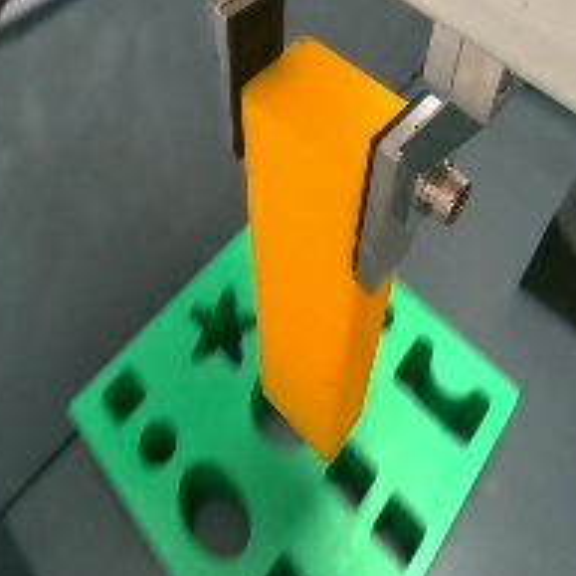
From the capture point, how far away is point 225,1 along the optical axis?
13.0 cm

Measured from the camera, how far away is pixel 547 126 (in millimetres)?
547

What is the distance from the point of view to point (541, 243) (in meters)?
0.404

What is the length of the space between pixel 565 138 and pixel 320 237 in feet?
1.681

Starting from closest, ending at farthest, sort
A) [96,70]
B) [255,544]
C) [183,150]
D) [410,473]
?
[255,544], [410,473], [96,70], [183,150]

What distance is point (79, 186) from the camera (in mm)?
364

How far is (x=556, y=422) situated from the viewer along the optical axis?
0.380 meters

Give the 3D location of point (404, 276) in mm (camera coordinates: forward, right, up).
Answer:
(445, 110, 9)

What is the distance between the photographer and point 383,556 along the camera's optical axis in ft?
0.937

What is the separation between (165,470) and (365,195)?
239 mm

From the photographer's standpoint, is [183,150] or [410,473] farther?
[183,150]

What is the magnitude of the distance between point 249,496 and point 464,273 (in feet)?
0.877

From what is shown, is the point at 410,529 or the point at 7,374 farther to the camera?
the point at 7,374

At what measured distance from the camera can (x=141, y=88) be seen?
389 millimetres

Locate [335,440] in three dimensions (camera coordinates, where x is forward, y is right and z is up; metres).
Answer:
(0.235, 0.024, -0.057)

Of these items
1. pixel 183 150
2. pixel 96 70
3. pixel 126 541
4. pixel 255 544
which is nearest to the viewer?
pixel 255 544

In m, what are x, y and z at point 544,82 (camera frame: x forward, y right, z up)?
(0.068, 0.037, 0.022)

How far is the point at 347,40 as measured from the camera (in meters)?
0.516

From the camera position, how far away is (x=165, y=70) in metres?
0.401

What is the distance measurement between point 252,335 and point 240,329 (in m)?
0.036

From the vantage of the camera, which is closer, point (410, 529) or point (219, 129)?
point (410, 529)

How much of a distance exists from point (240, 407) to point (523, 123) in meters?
0.433

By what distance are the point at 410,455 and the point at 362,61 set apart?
1.157 ft
